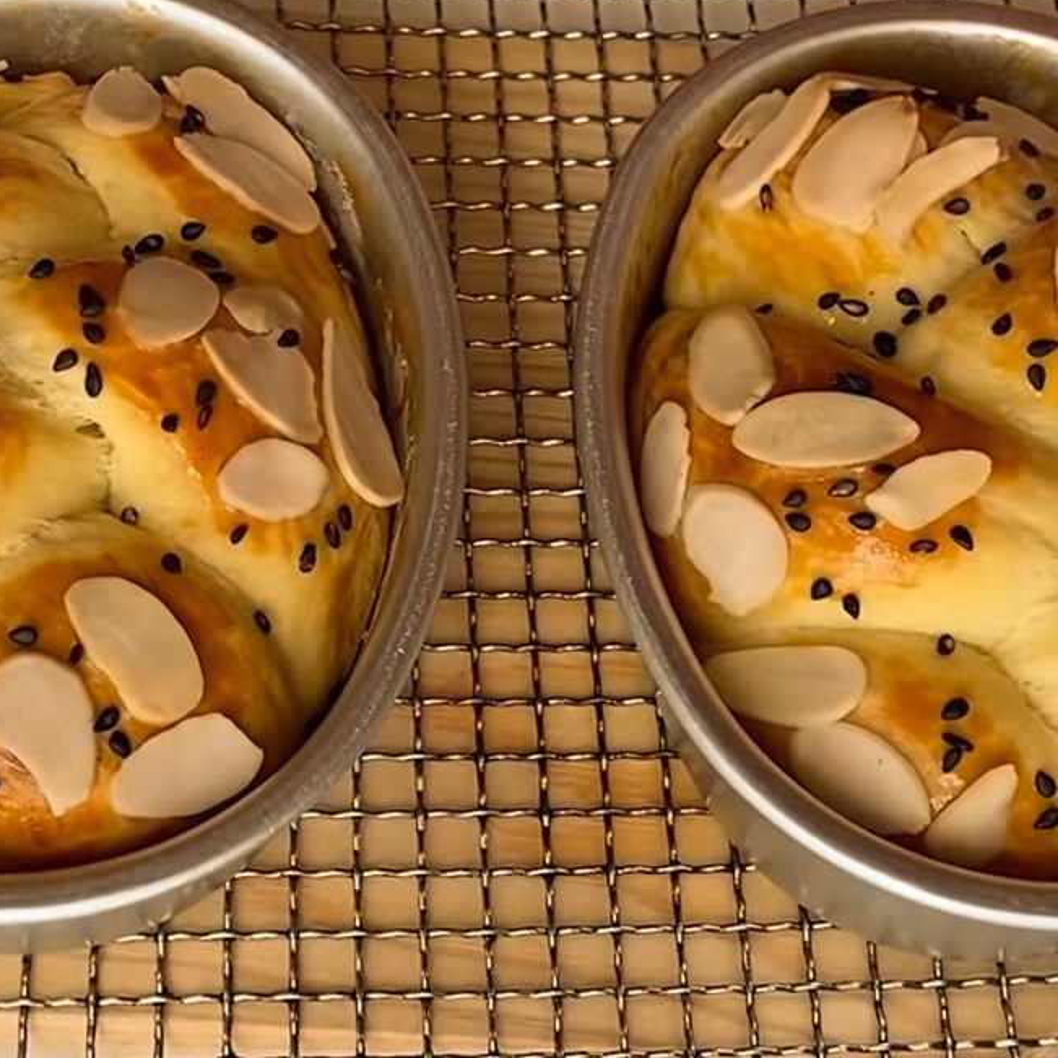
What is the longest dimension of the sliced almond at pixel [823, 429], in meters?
Approximately 0.022 m
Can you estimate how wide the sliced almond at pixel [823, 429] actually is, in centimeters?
Approximately 0.9 cm
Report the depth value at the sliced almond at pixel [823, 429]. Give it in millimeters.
Approximately 289 mm
